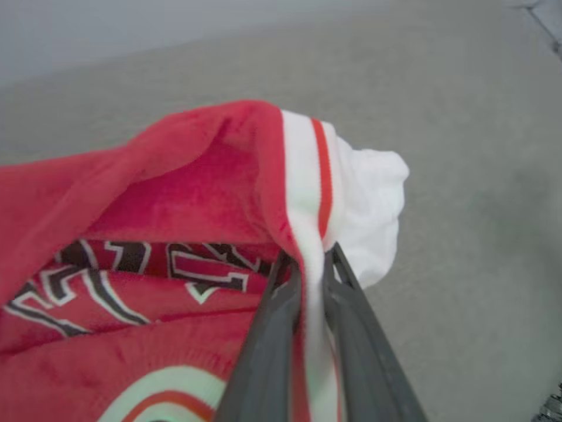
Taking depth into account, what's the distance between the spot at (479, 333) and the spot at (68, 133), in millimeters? approx. 395 millimeters
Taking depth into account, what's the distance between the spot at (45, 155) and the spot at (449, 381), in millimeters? approx. 380 millimeters
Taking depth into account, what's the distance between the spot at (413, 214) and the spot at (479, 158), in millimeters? approx. 118 millimeters
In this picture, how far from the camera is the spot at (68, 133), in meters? approx. 0.256 meters
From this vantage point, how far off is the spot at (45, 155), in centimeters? approx. 24.9 centimeters
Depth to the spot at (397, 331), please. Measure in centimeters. approx. 22.9 centimeters
